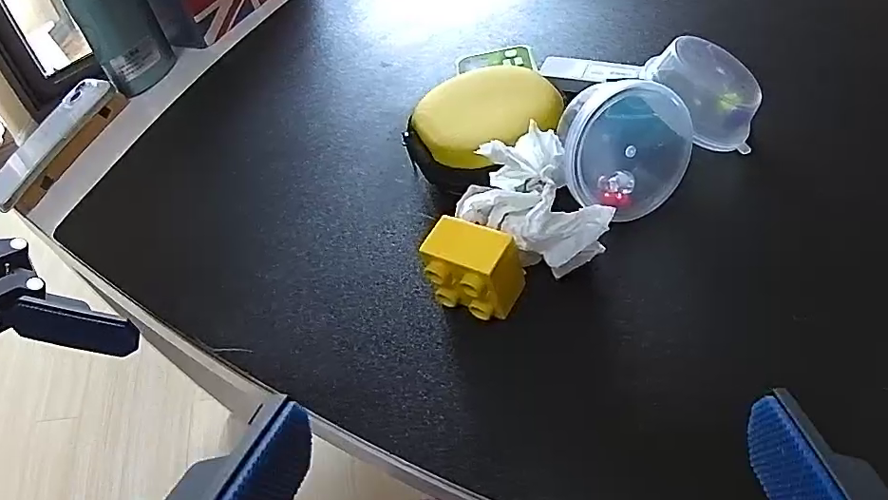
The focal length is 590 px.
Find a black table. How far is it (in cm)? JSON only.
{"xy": [859, 294], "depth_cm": 20.9}
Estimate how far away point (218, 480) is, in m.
0.082
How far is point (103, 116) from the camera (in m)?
0.393
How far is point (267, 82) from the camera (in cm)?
37.8
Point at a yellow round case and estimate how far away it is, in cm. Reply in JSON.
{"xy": [482, 123], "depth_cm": 26.1}
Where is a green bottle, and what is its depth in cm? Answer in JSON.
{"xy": [107, 9], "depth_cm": 36.0}
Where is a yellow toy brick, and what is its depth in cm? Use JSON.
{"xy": [473, 272], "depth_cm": 20.9}
